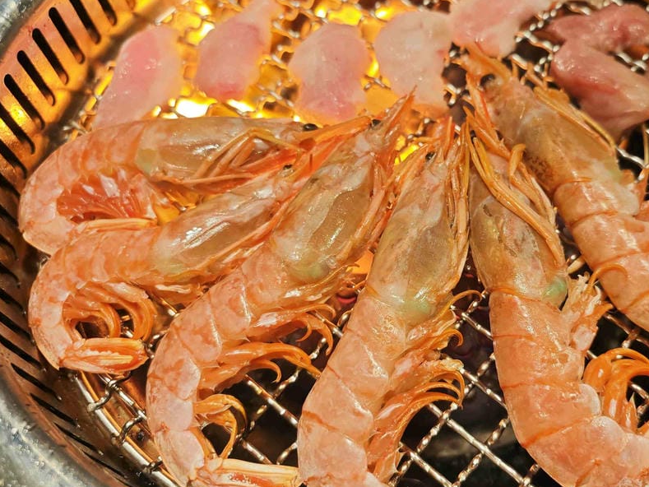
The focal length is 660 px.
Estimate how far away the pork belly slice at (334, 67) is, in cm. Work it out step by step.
Edges: (329, 23), (329, 123)
Physical span ≈ 4.2 cm
Apparent span = 123 − 23 = 100 px
Depth = focal length × physical span ÷ apparent span = 660 × 4.2 ÷ 100 = 27.7 cm
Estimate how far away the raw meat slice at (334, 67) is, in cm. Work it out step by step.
Edges: (330, 22), (330, 124)
Physical span ≈ 4.2 cm
Apparent span = 124 − 22 = 102 px
Depth = focal length × physical span ÷ apparent span = 660 × 4.2 ÷ 102 = 27.2 cm
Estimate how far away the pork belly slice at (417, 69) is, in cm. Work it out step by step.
Edges: (419, 10), (419, 110)
Physical span ≈ 4.2 cm
Apparent span = 110 − 10 = 100 px
Depth = focal length × physical span ÷ apparent span = 660 × 4.2 ÷ 100 = 27.7 cm
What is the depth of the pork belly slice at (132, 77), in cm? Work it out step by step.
Edges: (164, 25), (124, 123)
Physical span ≈ 4.4 cm
Apparent span = √((164 − 124)² + (123 − 25)²) = 106 px
Depth = focal length × physical span ÷ apparent span = 660 × 4.4 ÷ 106 = 27.4 cm
